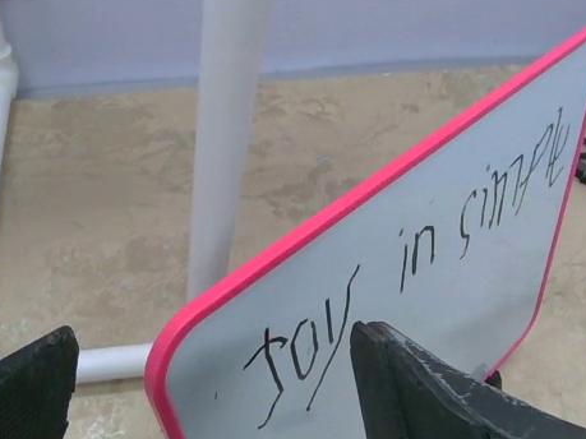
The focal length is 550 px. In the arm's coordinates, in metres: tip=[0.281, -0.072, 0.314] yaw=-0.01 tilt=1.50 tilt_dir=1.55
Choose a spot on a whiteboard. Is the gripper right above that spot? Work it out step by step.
Whiteboard: at (423, 254)
Spot straight below the gripper: (209, 426)
Error right in the picture ≈ 0.105 m
Error up in the picture ≈ 0.093 m
Picture right, in the arm's axes = (cos(yaw), sin(yaw)) = (cos(-0.01), sin(-0.01)) = (1.000, -0.010)
Picture up, in the arm's axes = (-sin(yaw), cos(yaw)) = (0.010, 1.000)
Move = error right × picture right + error up × picture up = 0.105 × (1.000, -0.010) + 0.093 × (0.010, 1.000) = (0.106, 0.092) m
Target = tip + move = (0.281, -0.072) + (0.106, 0.092) = (0.387, 0.020) m
Length of the move = √(0.106² + 0.092²) = 0.140 m
Lined up (within 0.02 m)? 0.140 ≥ 0.02, so no
